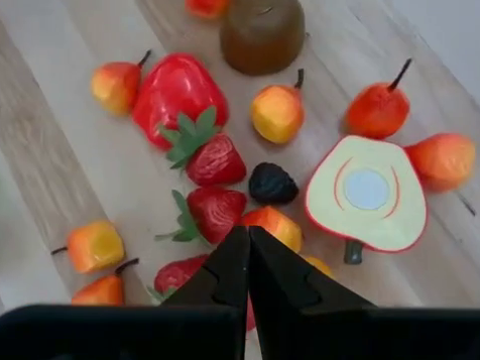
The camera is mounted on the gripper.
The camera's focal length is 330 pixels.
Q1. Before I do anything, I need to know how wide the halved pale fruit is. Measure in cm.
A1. About 5.4 centimeters

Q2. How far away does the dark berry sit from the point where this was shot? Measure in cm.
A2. About 17.4 centimeters

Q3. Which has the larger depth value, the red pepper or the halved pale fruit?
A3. The red pepper

